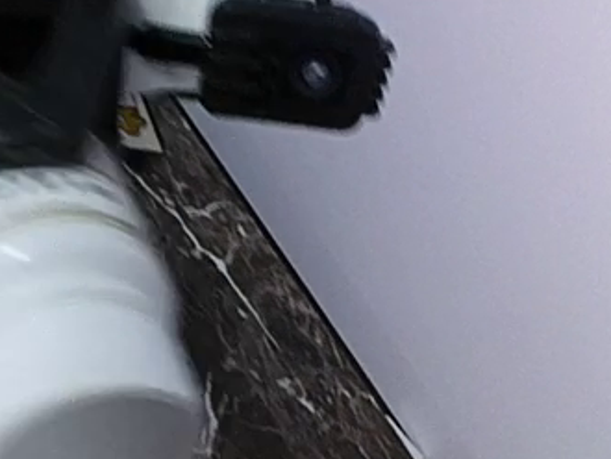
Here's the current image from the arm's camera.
From this vantage point, how far off is the surface at (13, 241)? (in centimeters)
7.0cm
Tell me the distance from the camera to the surface at (448, 311). (in centimeters)
60.1cm
What is the true 3D distance from the surface at (128, 84) to the surface at (345, 30)? (in centimeters)
6.8cm
Which has more distance from the camera: the surface at (456, 10) or the surface at (345, 30)?
the surface at (456, 10)
distance the surface at (336, 113) and the surface at (252, 197)
(in centimeters)
56.0cm
